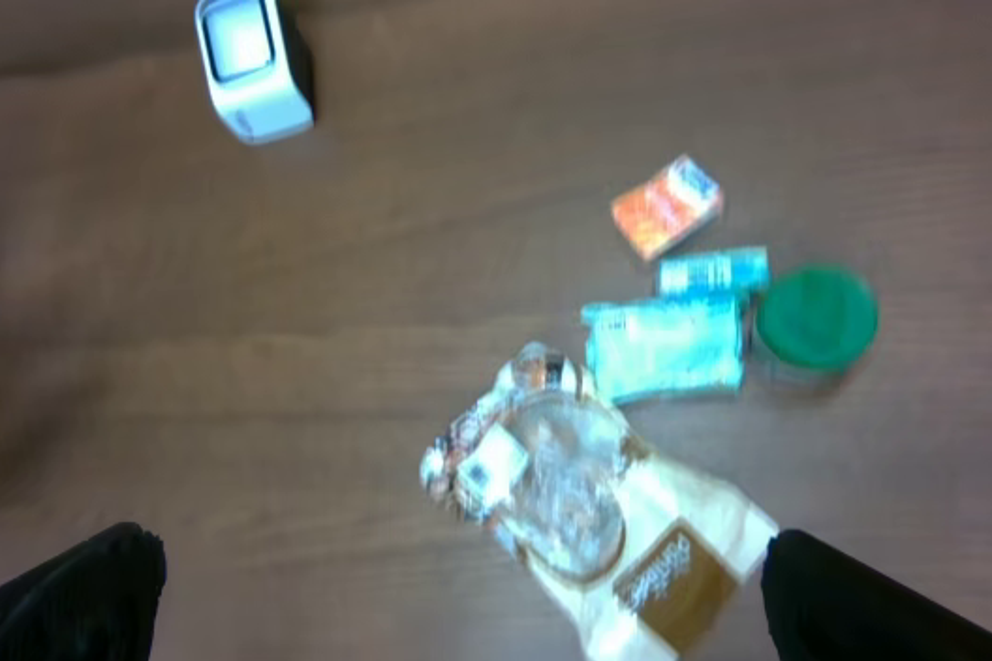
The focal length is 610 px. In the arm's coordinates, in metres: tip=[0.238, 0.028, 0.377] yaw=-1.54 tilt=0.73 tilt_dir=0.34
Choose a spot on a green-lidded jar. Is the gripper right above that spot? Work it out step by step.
Green-lidded jar: pixel (816, 318)
Spot straight below the gripper: (611, 512)
Offset right in the image: about 0.132 m
Offset up in the image: about 0.116 m
Image right, in the arm's axes = (cos(yaw), sin(yaw)) = (cos(-1.54), sin(-1.54)) = (0.031, -1.000)
Image up, in the arm's axes = (-sin(yaw), cos(yaw)) = (1.000, 0.031)
Move = offset right * image right + offset up * image up = 0.132 * (0.031, -1.000) + 0.116 * (1.000, 0.031) = (0.120, -0.128) m
Goal = tip + move = (0.238, 0.028) + (0.120, -0.128) = (0.358, -0.100) m
Distance to move = sqrt(0.120^2 + (-0.128)^2) = 0.175 m
Lined up (within 0.02 m)? 0.175 >= 0.02, so no
